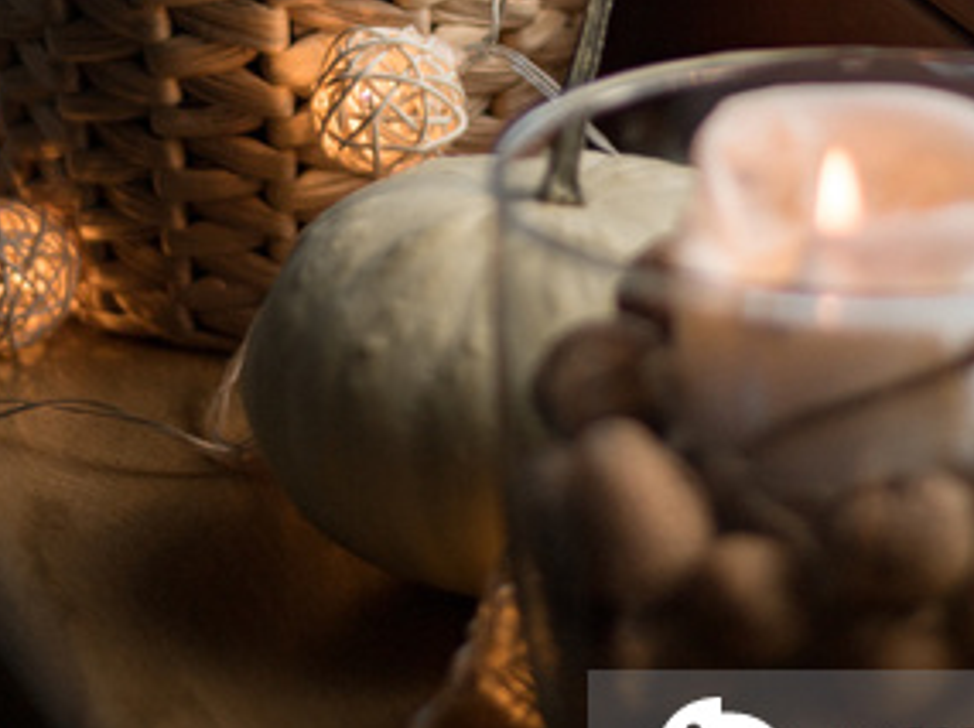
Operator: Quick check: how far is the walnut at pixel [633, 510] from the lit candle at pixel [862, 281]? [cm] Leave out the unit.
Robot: 5.9
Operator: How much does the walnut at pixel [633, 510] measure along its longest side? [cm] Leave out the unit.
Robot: 3.5
